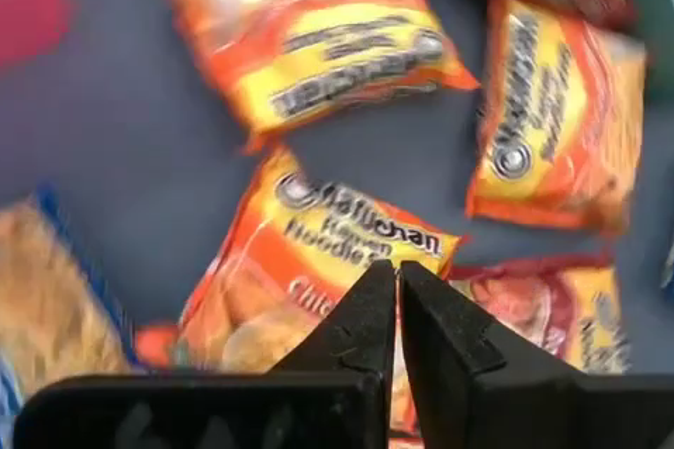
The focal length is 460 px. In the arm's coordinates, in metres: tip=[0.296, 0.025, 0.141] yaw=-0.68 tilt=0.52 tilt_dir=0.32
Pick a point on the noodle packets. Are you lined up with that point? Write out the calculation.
Noodle packets: pixel (322, 255)
Where the gripper would land: (310, 261)
Offset right in the image ≈ 0.007 m
Offset up in the image ≈ 0.003 m
Image right, in the arm's axes = (cos(yaw), sin(yaw)) = (cos(-0.68), sin(-0.68)) = (0.778, -0.629)
Image up, in the arm's axes = (-sin(yaw), cos(yaw)) = (0.629, 0.778)
Move = offset right × image right + offset up × image up = 0.007 × (0.778, -0.629) + 0.003 × (0.629, 0.778) = (0.007, -0.002) m
Goal = tip + move = (0.296, 0.025) + (0.007, -0.002) = (0.303, 0.023) m
Distance to move = √(0.007² + (-0.002)²) = 0.007 m
Lined up (within 0.02 m)? 0.007 < 0.02, so yes
